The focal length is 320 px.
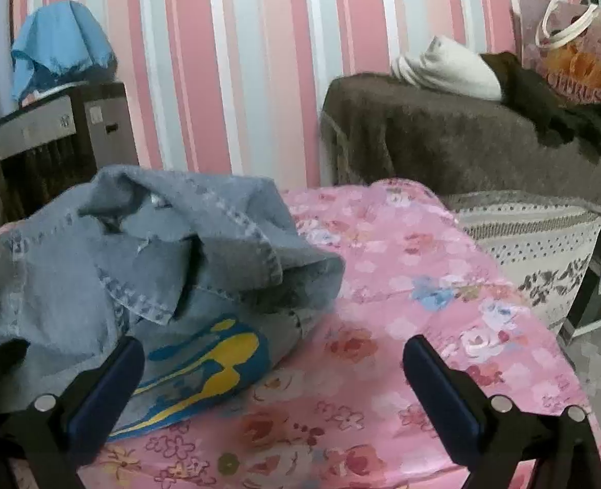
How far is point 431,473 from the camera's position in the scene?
128 millimetres

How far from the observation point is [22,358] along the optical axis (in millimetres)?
148

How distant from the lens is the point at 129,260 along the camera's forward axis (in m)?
0.184

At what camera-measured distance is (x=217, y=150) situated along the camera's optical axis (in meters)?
0.968

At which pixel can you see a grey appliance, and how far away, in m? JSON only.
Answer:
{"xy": [61, 123], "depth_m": 0.583}

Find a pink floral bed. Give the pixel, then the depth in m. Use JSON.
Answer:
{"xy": [374, 292], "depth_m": 0.279}

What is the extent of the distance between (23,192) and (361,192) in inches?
37.28

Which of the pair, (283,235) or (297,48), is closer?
(283,235)

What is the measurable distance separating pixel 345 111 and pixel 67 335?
622mm

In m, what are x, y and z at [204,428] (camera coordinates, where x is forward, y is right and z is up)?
(0.166, -0.058, -0.115)

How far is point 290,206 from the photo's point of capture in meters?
0.482

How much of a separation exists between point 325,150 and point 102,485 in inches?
38.79

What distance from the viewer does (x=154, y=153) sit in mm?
962

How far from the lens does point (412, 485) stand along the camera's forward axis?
0.124 meters

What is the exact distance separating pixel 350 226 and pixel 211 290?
217 millimetres

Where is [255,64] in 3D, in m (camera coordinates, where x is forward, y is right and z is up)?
(0.835, -0.126, 0.544)

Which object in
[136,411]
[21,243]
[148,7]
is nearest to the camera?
[136,411]

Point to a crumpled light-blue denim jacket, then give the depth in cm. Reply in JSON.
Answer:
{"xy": [148, 256], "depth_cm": 19.1}

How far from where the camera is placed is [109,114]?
0.762 metres

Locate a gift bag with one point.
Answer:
(578, 56)
